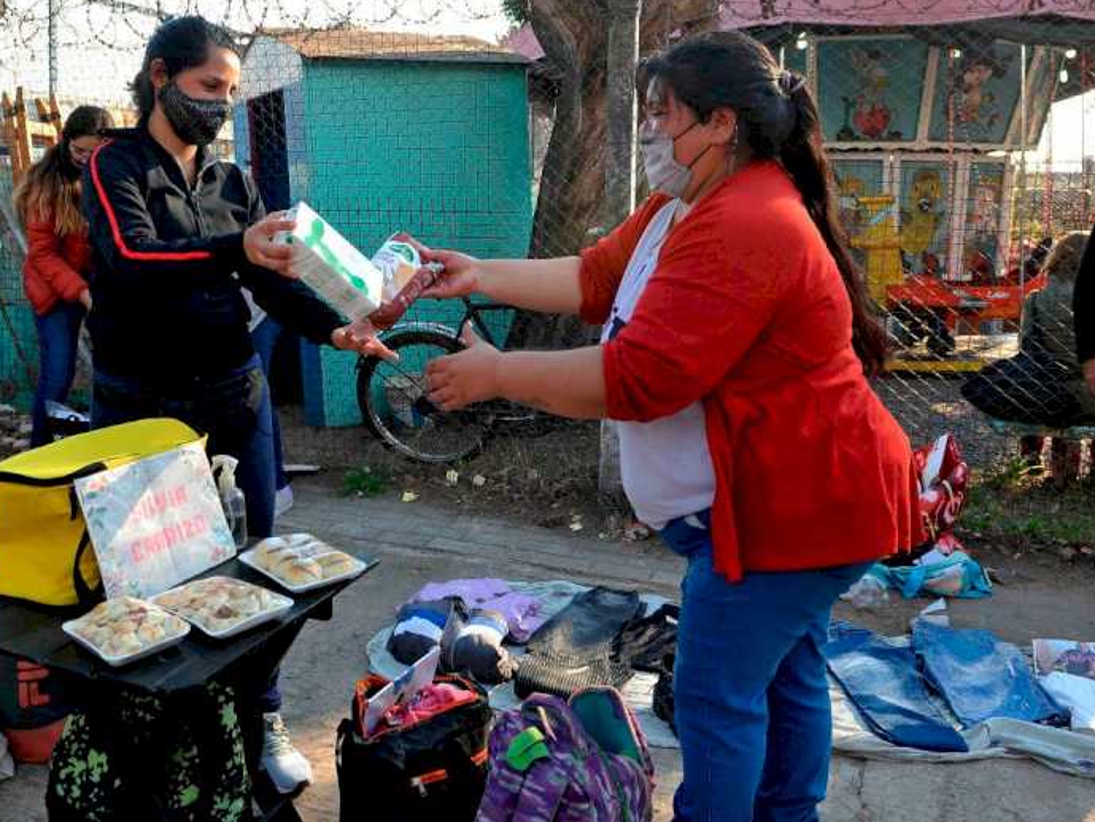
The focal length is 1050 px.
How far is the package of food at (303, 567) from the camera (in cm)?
229.9
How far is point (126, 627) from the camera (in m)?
1.935
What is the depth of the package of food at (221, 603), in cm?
208.8
